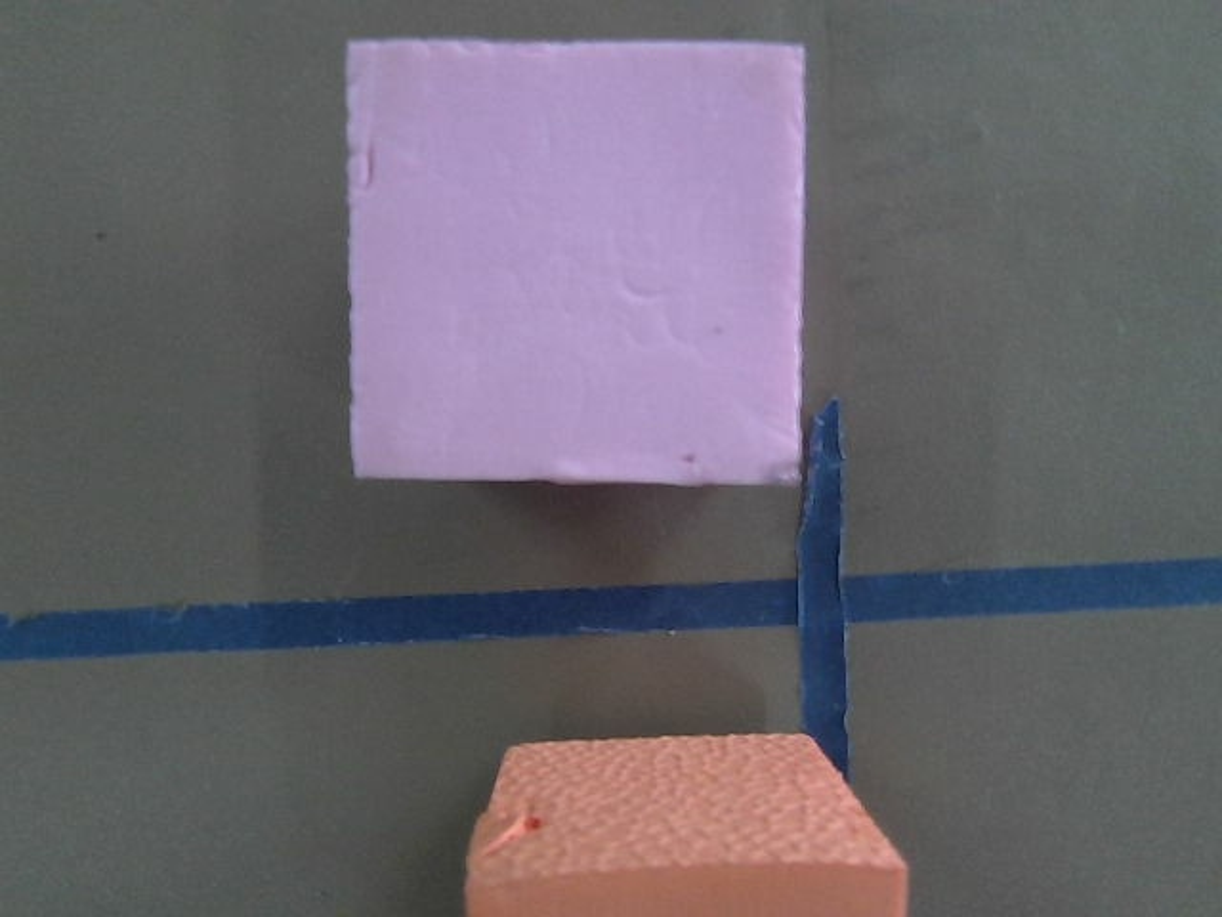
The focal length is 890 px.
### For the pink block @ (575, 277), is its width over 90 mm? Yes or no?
no

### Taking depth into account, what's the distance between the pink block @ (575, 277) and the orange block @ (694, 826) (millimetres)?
79 mm

